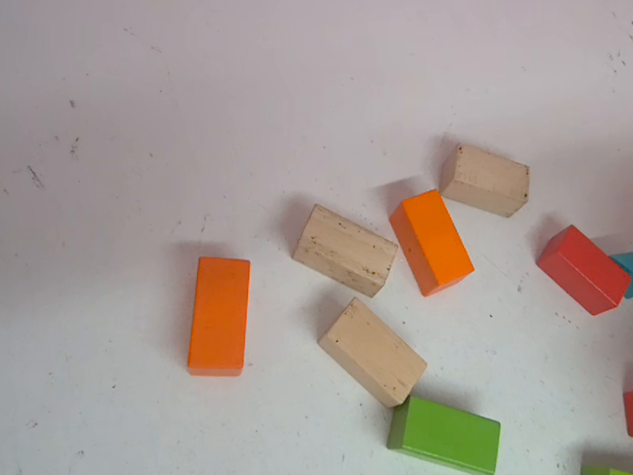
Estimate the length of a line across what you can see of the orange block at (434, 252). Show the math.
Physical size ≈ 6.2 cm
Endpoints: (410, 198), (450, 285)
Apparent size = √((450 - 410)² + (285 - 198)²) = 96 px
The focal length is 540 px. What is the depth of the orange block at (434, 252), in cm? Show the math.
Distance = focal length · physical size / apparent size = 540 · 6.2 / 96 = 34.9 cm
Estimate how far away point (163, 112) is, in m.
0.365
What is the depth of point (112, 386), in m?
0.300
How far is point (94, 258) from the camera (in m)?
0.321
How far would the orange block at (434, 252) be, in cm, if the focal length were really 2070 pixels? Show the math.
Distance = focal length · physical size / apparent size = 2070 · 6.2 / 96 = 133.7 cm
